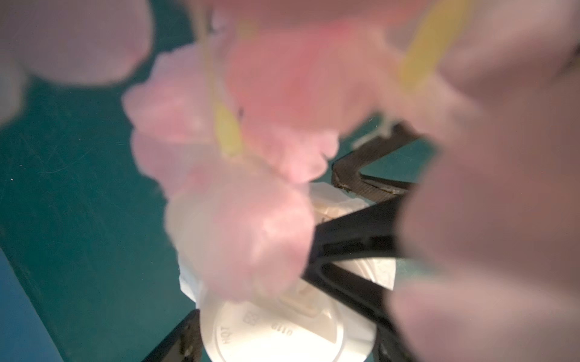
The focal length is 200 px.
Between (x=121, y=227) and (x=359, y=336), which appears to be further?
(x=121, y=227)

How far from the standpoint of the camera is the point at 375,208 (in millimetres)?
69

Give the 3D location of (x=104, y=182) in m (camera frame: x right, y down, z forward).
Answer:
(-0.241, -0.015, 0.269)

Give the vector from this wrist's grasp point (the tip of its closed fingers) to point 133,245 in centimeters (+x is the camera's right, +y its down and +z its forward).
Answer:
(-21.8, 1.8, 19.2)

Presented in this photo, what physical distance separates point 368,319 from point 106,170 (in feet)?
1.095

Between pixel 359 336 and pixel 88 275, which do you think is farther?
pixel 88 275

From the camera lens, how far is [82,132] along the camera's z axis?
0.256 metres

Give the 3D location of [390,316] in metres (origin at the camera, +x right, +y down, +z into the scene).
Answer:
(0.038, 0.042, 0.074)

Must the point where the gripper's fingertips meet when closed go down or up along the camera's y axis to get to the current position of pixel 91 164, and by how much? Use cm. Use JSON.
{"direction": "up", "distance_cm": 8.7}

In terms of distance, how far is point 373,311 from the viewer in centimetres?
7.9

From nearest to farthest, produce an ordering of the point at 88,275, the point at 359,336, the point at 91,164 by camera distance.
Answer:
the point at 359,336 < the point at 91,164 < the point at 88,275

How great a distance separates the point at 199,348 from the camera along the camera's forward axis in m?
0.086

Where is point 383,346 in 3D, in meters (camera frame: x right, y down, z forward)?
(0.037, 0.055, 0.078)

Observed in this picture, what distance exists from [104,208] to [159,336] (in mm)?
202

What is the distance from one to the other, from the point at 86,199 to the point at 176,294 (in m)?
0.174

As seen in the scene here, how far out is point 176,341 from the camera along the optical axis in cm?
7.2

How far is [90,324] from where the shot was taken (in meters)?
0.321

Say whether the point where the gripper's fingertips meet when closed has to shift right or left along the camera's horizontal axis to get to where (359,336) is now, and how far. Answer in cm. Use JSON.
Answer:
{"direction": "right", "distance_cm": 3.2}

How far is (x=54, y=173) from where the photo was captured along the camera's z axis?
0.881ft

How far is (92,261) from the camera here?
11.63 inches

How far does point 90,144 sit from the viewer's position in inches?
10.19

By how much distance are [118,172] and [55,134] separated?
86 millimetres

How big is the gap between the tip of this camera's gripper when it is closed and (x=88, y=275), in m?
0.366

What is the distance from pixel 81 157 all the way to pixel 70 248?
130 millimetres

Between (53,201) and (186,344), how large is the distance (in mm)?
349

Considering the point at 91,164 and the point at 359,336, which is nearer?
the point at 359,336

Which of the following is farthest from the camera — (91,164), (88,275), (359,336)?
(88,275)
